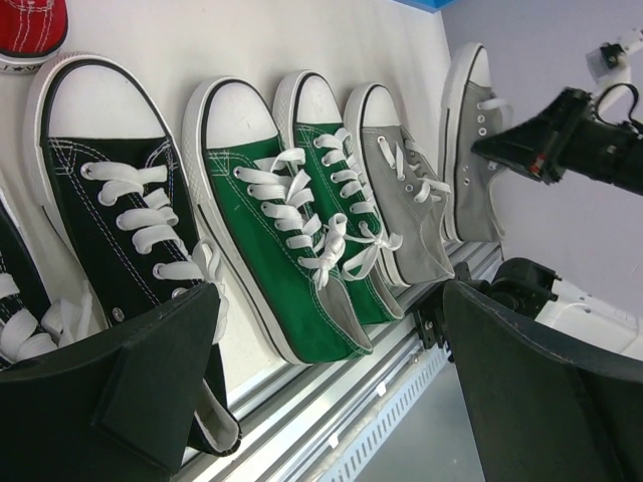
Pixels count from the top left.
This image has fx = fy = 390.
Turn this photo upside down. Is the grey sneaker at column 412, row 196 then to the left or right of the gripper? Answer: left
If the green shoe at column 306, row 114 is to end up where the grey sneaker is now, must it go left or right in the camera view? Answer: right
